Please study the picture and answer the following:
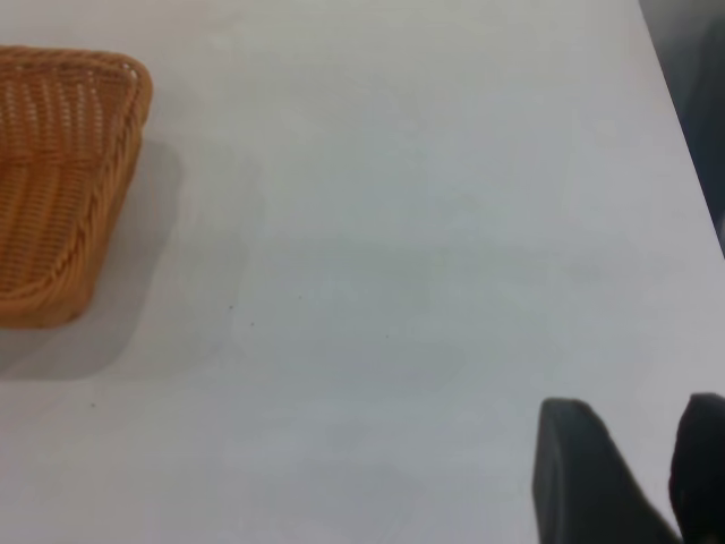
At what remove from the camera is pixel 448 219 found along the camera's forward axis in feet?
1.710

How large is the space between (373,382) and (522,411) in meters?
0.098

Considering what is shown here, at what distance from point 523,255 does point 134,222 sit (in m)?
0.287

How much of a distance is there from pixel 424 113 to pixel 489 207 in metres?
0.107

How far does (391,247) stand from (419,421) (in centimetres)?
13.3

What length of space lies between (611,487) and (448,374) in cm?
36.4

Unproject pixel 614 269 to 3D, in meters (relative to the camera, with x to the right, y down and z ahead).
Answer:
(0.187, -0.006, 0.504)

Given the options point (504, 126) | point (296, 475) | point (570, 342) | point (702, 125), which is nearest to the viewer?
point (296, 475)

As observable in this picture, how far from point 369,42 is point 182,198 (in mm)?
229

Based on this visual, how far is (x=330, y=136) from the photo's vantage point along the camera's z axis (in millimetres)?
560

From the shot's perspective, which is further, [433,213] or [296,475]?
[433,213]

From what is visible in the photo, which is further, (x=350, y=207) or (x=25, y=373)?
(x=350, y=207)

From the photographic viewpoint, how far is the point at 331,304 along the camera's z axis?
18.88 inches

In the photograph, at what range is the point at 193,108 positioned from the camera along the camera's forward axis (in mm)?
569

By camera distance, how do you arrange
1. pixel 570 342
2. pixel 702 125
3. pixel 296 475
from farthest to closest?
1. pixel 702 125
2. pixel 570 342
3. pixel 296 475

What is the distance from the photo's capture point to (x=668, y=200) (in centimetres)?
53.9

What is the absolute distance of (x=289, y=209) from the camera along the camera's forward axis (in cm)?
52.0

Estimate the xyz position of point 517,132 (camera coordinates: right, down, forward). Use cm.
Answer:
(13.2, -12.0, 57.0)

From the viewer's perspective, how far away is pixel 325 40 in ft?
2.027

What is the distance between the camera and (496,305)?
1.589ft

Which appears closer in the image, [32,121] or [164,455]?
[164,455]

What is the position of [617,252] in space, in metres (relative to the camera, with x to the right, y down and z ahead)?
(0.193, -0.018, 0.512)

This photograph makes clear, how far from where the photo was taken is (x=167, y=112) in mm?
565
